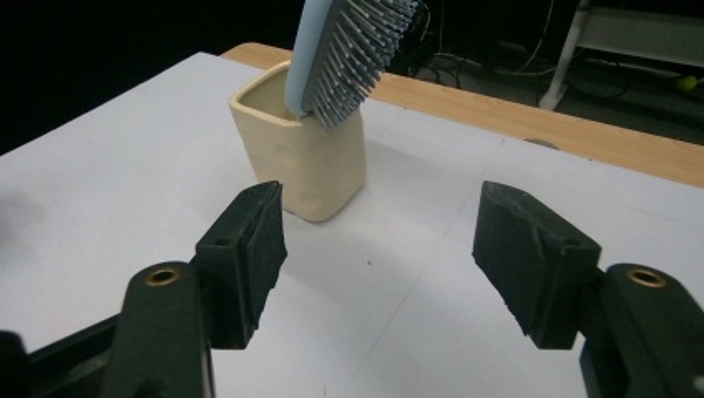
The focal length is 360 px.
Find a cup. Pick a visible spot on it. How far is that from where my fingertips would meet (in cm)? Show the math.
Where the fingertips would meet: at (380, 219), depth ~ 11.2 cm
Cup: at (303, 156), depth ~ 25.8 cm
Ahead = object depth - fingertip depth = 25.8 - 11.2 = 14.6 cm
Right of the fingertips ~ -4.3 cm
Down from the fingertips ~ -3.7 cm
Total distance = sqrt(ahead**2 + right**2 + down**2) = sqrt(14.6**2 + (-4.3)**2 + (-3.7)**2) = 15.7 cm
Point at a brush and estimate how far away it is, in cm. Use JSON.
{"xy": [349, 50], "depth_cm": 19.1}
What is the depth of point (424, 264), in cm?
27.8
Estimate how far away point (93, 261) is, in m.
0.315
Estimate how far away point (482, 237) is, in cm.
9.8
